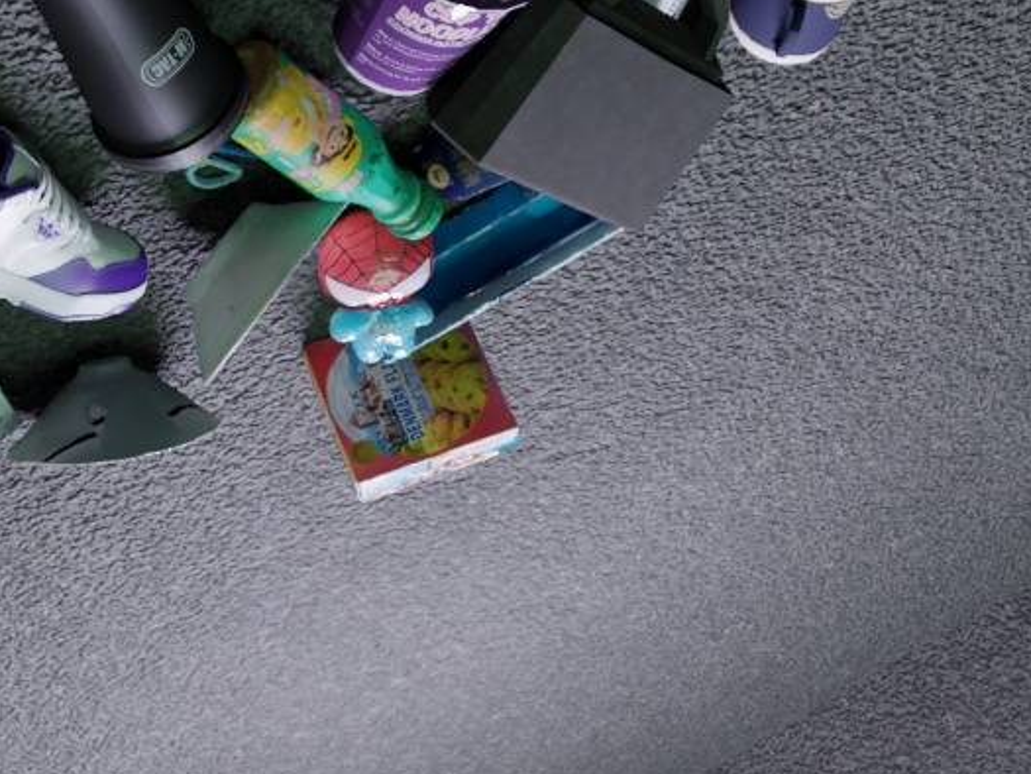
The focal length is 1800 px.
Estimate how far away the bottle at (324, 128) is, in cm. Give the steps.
Opposite edges: (237, 53), (442, 208)
Actual size: about 18.1 cm
Size in pixels = sqrt((442 - 237)^2 + (208 - 53)^2) = 257 px
Depth = focal length * actual size / size in pixels = 1800 * 18.1 / 257 = 126.8 cm
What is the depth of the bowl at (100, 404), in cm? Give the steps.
Opposite edges: (7, 457), (215, 416)
Actual size: about 16.9 cm
Size in pixels = sqrt((215 - 7)^2 + (457 - 416)^2) = 212 px
Depth = focal length * actual size / size in pixels = 1800 * 16.9 / 212 = 143.5 cm
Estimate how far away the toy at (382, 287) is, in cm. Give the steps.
Opposite edges: (366, 210), (366, 365)
Actual size: about 12.2 cm
Size in pixels = 365 - 210 = 155 px
Depth = focal length * actual size / size in pixels = 1800 * 12.2 / 155 = 141.7 cm
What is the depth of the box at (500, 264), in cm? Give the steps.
Opposite edges: (414, 341), (617, 228)
Actual size: about 19.0 cm
Size in pixels = sqrt((617 - 414)^2 + (341 - 228)^2) = 232 px
Depth = focal length * actual size / size in pixels = 1800 * 19.0 / 232 = 147.4 cm
